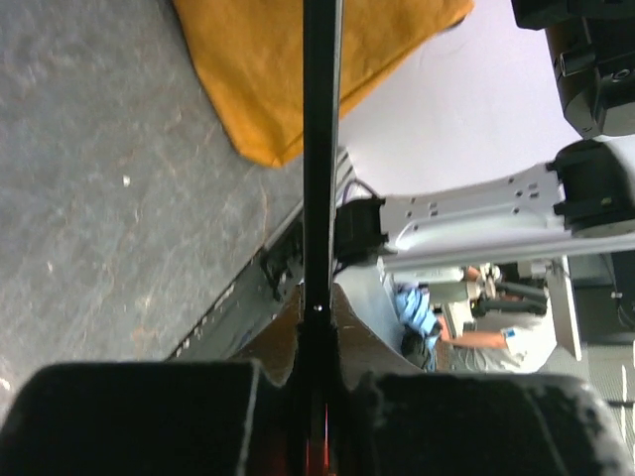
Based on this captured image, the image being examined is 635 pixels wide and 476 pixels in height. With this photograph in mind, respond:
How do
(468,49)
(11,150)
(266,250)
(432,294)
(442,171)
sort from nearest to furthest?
(11,150) < (266,250) < (468,49) < (442,171) < (432,294)

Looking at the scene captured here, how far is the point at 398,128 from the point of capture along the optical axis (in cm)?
75.8

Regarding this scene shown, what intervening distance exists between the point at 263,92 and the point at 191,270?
0.704 ft

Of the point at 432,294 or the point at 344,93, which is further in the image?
the point at 432,294

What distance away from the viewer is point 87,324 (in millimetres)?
292

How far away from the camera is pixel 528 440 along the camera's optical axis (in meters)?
0.030

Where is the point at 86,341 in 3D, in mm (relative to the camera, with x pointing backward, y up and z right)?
(-289, -77, -178)

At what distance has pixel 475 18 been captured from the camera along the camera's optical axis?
0.613 m

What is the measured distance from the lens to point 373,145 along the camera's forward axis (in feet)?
2.613

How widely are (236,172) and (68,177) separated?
0.208 metres

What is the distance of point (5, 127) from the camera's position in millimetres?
261

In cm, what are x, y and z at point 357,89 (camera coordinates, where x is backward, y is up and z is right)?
(-44.4, 17.1, 3.9)

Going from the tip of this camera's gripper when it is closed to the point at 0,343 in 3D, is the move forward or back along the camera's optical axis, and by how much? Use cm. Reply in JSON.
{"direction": "forward", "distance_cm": 9.3}

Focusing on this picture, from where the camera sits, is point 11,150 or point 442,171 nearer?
point 11,150

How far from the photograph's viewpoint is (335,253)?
517 mm

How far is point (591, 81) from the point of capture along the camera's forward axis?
171mm

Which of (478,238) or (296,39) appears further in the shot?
(478,238)

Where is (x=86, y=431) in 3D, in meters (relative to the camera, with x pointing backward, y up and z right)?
(-0.030, -0.015, -0.018)

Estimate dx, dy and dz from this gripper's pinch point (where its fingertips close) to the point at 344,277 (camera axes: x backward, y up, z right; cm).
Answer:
(-54.7, -4.8, 4.0)

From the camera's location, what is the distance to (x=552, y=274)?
3.365 ft

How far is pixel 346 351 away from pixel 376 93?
0.716m

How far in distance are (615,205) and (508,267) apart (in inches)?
39.06

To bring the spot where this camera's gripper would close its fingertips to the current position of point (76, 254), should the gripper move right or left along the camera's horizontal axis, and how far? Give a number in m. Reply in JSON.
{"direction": "left", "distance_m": 0.185}

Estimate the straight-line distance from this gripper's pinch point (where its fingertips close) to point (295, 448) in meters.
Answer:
0.086

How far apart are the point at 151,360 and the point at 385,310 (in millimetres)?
599

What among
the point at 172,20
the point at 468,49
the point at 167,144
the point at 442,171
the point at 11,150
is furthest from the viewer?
the point at 442,171

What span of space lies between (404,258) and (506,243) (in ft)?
0.714
